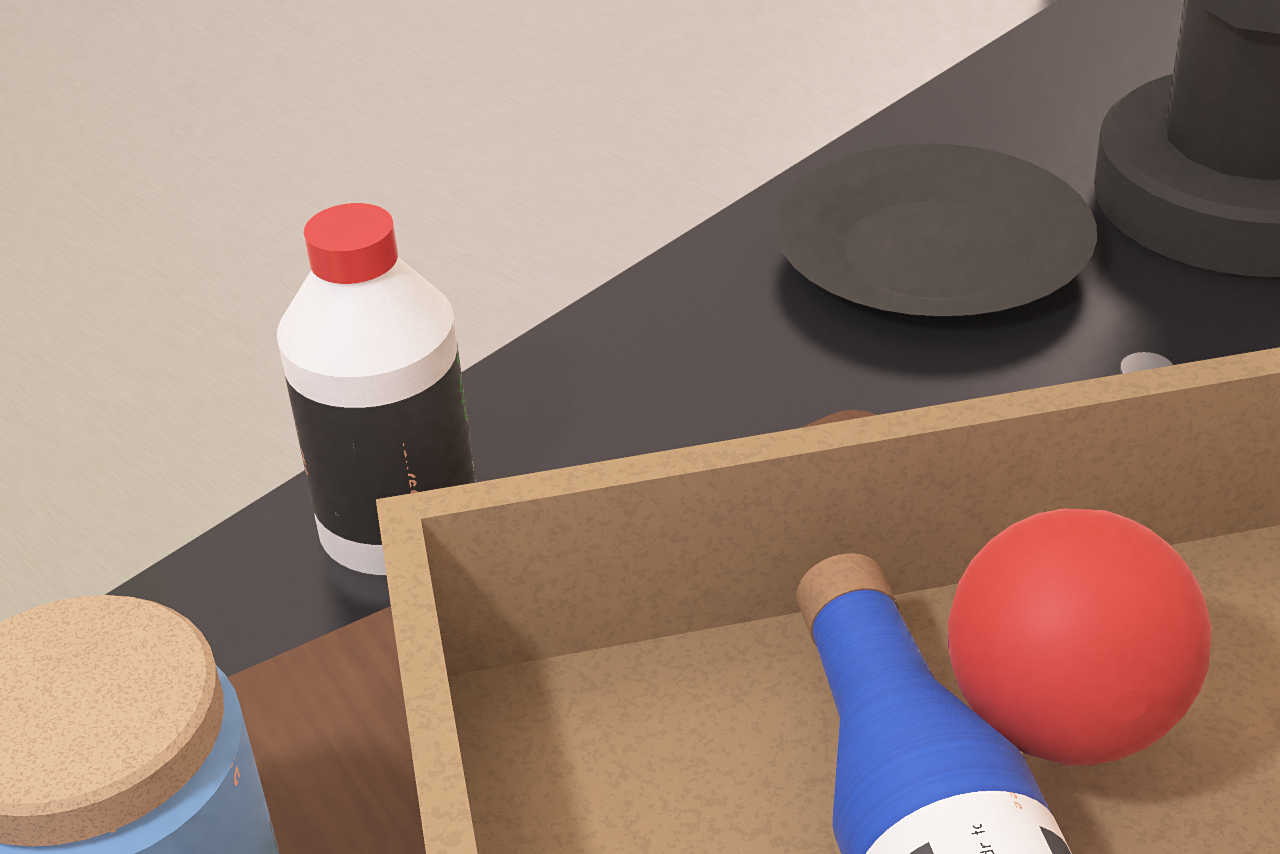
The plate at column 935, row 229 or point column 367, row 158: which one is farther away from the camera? Point column 367, row 158
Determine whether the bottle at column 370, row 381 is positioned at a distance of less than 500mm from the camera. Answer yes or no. No
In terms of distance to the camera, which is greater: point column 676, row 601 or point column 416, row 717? Point column 676, row 601
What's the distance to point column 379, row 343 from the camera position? 614mm
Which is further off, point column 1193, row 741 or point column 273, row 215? Point column 273, row 215
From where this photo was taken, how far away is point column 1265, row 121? 771mm
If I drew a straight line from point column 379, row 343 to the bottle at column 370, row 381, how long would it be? 13mm
